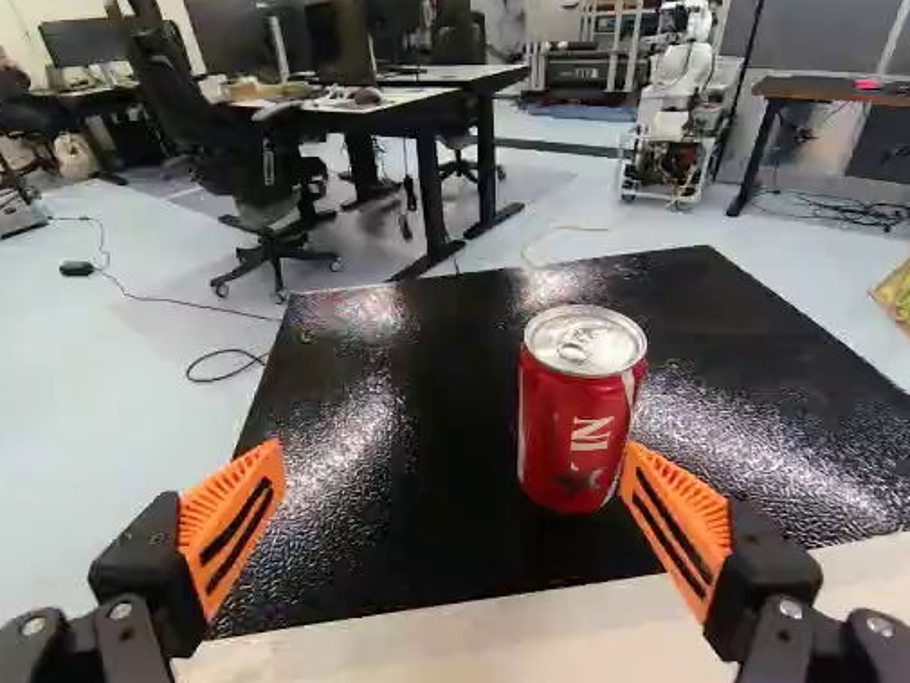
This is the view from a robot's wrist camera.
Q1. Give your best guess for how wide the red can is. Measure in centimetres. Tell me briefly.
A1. About 5.3 cm, judging by the image.

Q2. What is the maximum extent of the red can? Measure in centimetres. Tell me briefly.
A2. Roughly 11.5 cm.

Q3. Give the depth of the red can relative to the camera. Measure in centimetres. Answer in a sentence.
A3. It's 19.2 cm away.

